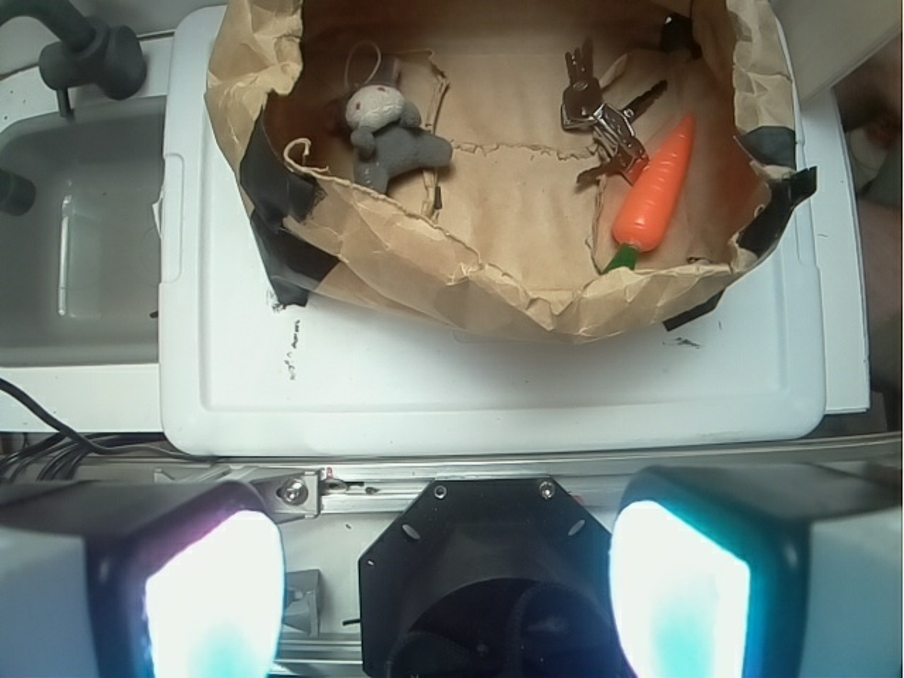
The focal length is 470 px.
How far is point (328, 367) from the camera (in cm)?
28.4
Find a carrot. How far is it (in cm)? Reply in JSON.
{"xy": [653, 181], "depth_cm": 26.5}
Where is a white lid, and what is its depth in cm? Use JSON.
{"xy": [496, 383], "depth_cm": 28.1}
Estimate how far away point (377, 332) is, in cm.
28.5
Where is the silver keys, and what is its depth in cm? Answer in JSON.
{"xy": [599, 113], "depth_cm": 27.9}
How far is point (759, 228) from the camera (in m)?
0.165
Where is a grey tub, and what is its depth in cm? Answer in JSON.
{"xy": [72, 267], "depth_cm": 34.4}
